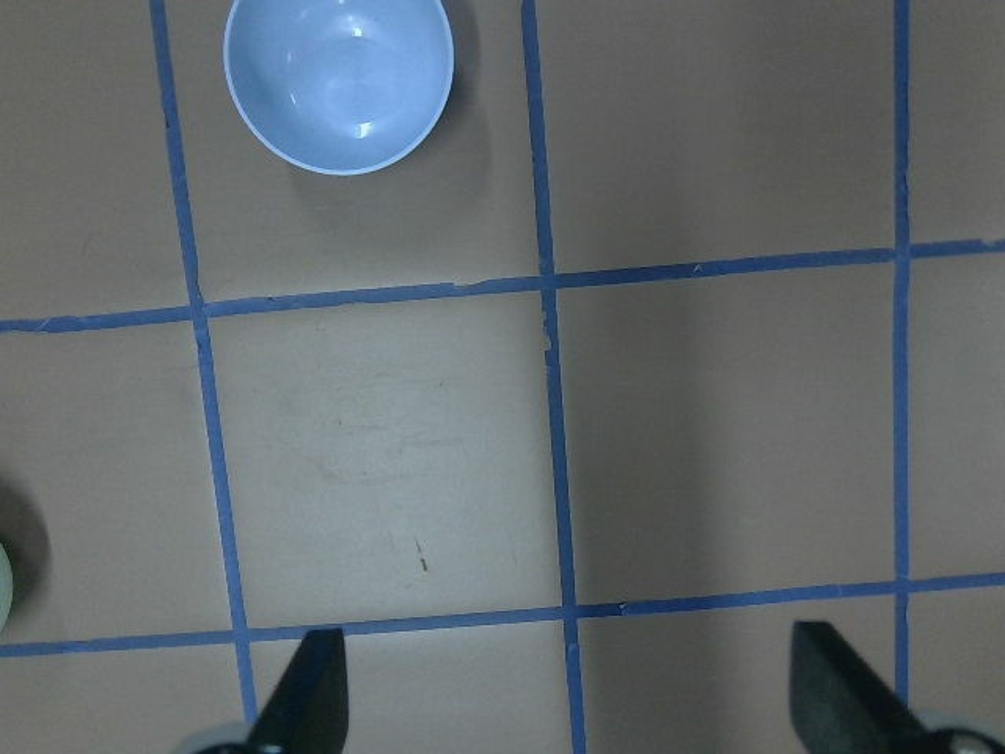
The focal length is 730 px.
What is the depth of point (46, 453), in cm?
51.8
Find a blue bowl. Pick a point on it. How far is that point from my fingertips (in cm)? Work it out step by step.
Where the fingertips would meet: at (563, 641), depth ≈ 16.0 cm
Blue bowl: at (339, 82), depth ≈ 47.2 cm
Forward = object depth - fingertip depth = 47.2 - 16.0 = 31.2 cm
Right of the fingertips ≈ -12.1 cm
Down from the fingertips ≈ -25.1 cm
Straight-line distance = √(forward² + right² + down²) = √(31.2² + (-12.1)² + (-25.1)²) = 41.8 cm
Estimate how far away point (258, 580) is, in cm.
53.1
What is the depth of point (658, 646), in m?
0.537
